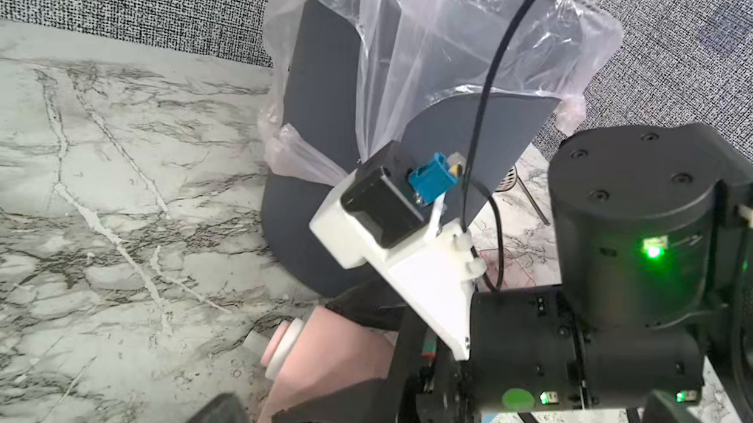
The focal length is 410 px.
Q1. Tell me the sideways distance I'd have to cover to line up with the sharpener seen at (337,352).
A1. Left by 5.6 centimeters

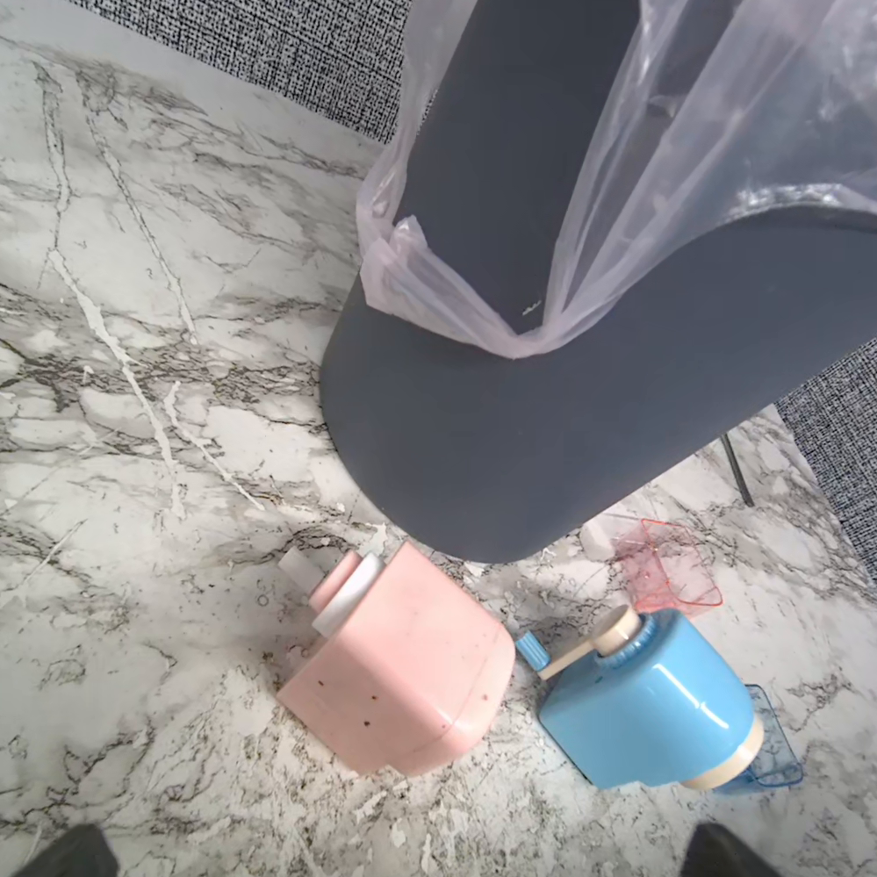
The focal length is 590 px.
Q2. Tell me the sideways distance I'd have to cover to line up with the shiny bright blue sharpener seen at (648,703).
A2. Right by 11.7 centimeters

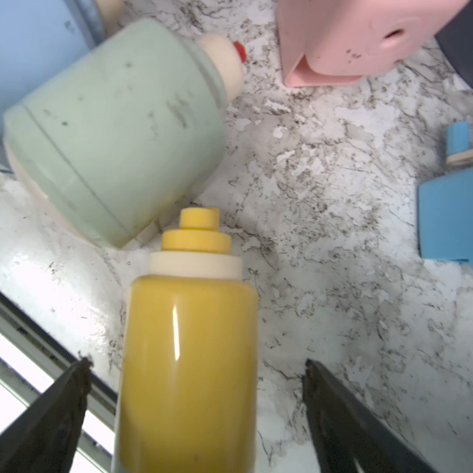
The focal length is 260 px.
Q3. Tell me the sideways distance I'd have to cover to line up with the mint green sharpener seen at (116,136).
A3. Left by 2.4 centimeters

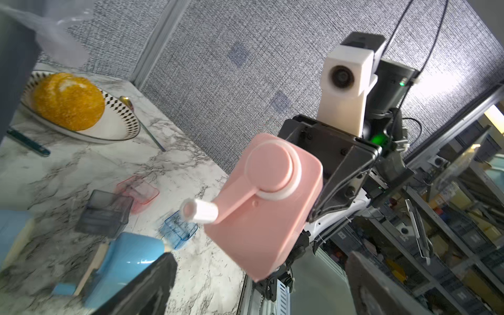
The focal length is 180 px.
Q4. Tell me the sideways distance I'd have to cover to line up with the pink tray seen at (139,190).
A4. Left by 24.8 centimeters

